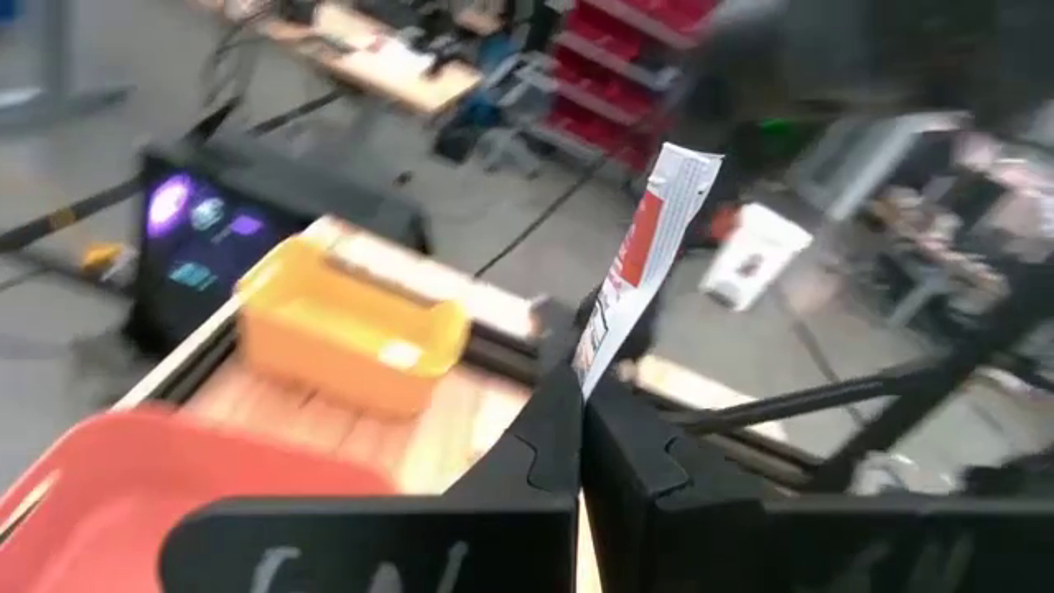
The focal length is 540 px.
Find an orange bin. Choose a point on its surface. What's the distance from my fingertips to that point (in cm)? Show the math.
Where the fingertips would meet: pixel (580, 394), depth ≈ 11.0 cm
Orange bin: pixel (371, 322), depth ≈ 60.0 cm
Ahead = object depth - fingertip depth = 60.0 - 11.0 = 49.0 cm
Right of the fingertips ≈ -19.0 cm
Down from the fingertips ≈ 0.4 cm
Total distance = sqrt(ahead^2 + right^2 + down^2) = sqrt(49.0^2 + (-19.0)^2 + 0.4^2) = 52.6 cm
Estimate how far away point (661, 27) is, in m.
3.79
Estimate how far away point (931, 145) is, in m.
4.71
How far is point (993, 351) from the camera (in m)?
0.57
